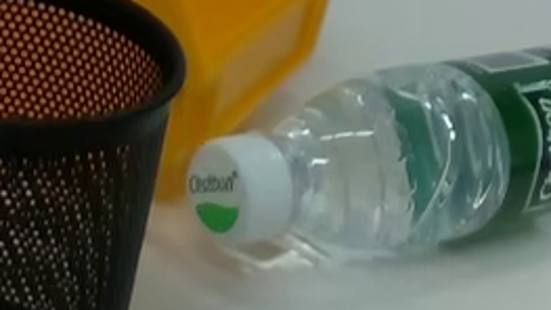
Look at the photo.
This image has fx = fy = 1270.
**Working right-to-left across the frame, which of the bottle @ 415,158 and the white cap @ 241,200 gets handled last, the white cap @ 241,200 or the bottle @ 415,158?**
The white cap

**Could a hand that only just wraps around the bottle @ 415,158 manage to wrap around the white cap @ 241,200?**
Yes

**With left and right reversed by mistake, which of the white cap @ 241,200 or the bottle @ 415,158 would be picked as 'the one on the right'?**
The white cap

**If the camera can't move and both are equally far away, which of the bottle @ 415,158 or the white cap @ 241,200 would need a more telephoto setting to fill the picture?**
The white cap

